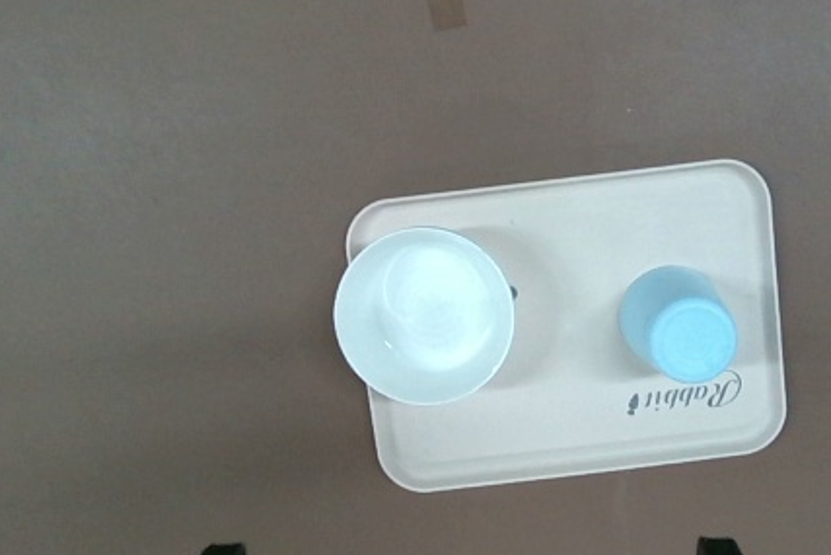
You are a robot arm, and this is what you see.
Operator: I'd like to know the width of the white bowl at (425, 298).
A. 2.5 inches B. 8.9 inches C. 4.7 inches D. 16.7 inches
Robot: C
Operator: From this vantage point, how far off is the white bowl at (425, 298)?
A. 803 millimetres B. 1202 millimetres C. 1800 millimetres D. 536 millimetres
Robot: D
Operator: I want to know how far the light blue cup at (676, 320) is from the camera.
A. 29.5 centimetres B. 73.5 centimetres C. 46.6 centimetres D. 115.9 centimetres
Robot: C
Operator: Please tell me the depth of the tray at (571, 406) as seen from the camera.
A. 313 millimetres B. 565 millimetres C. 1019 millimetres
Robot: B
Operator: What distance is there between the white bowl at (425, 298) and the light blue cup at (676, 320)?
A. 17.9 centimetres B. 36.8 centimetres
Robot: A
